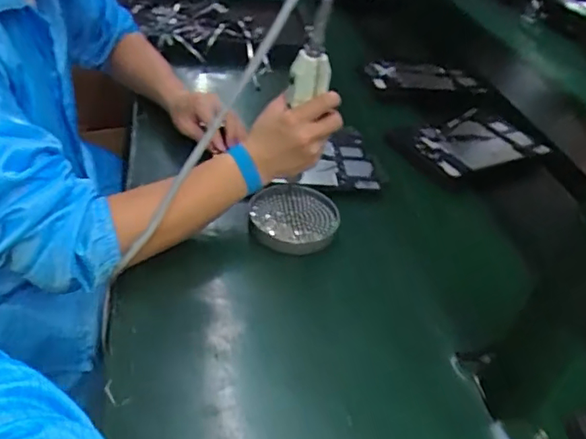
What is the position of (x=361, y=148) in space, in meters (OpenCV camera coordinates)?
(0.110, -0.115, 0.844)

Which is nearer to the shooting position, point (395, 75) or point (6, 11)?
point (6, 11)

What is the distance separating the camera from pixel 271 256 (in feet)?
2.07

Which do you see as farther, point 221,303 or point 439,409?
point 221,303

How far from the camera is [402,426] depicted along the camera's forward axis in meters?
0.47

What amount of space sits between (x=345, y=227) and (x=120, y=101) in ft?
1.94

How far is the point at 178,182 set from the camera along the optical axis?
536 millimetres

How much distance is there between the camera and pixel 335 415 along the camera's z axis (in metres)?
0.47

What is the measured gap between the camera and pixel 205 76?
1.04 meters

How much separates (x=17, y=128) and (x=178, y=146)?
14.19 inches

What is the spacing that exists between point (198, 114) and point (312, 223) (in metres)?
0.28

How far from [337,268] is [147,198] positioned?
0.23m

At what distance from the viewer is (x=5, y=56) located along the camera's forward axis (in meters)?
0.50

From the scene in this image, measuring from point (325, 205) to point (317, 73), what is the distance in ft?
0.58

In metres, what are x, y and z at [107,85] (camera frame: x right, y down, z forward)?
(-0.340, -0.246, 0.959)

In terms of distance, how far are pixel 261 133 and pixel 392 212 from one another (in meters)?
0.22

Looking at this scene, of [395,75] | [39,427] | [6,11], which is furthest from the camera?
[395,75]

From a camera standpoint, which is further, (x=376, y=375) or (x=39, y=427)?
(x=376, y=375)

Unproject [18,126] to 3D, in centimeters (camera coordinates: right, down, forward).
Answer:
(-26.8, -9.0, 51.0)

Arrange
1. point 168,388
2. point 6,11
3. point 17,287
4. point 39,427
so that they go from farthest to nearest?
point 17,287 → point 6,11 → point 168,388 → point 39,427

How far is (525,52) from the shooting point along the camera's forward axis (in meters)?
1.99

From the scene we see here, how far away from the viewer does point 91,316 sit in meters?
0.71

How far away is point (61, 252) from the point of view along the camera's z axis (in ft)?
1.74
